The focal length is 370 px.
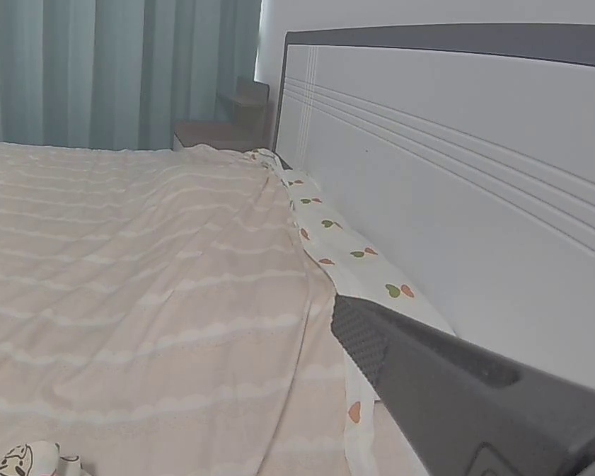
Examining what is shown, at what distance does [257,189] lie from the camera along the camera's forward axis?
2.577 feet

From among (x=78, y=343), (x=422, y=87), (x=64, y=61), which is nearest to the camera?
(x=78, y=343)

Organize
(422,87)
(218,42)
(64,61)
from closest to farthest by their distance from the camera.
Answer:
(422,87)
(64,61)
(218,42)

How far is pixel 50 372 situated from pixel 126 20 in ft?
4.458

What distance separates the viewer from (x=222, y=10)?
4.434ft

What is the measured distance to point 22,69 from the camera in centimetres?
106.7

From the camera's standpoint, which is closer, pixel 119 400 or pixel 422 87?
pixel 119 400

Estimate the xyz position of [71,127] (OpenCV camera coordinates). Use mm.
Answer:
(-933, -432, 1283)

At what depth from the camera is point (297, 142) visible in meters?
1.143

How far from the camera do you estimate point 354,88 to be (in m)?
0.817

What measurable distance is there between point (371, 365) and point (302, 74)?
1.117 metres

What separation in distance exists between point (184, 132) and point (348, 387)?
131.4 centimetres

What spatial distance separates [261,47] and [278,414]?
147.8cm

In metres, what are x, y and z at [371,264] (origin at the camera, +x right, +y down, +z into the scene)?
(0.107, 0.040, 0.572)

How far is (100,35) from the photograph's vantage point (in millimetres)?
1148

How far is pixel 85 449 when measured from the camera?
0.317 meters

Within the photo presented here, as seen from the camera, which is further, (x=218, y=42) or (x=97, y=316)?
(x=218, y=42)

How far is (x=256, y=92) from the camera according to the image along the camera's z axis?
1414 millimetres

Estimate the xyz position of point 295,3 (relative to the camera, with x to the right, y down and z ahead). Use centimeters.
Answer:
(4.2, -77.2, 111.1)

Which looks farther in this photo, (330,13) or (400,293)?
(330,13)

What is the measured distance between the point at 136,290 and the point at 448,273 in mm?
457

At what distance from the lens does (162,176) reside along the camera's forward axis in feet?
2.704

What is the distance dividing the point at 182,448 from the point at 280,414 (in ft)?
0.330
